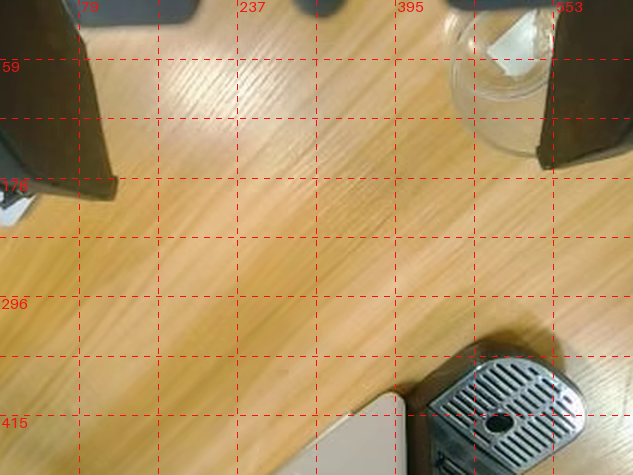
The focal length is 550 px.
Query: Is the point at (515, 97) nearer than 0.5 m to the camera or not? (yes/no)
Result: yes
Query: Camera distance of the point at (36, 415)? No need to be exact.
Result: 0.49 m
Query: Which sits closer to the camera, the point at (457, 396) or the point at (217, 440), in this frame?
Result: the point at (457, 396)
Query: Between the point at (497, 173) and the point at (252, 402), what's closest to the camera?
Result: the point at (497, 173)
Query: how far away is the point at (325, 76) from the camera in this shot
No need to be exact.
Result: 0.31 m
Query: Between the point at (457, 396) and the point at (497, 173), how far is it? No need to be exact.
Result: 0.15 m
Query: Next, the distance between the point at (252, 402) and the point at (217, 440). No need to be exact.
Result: 0.05 m
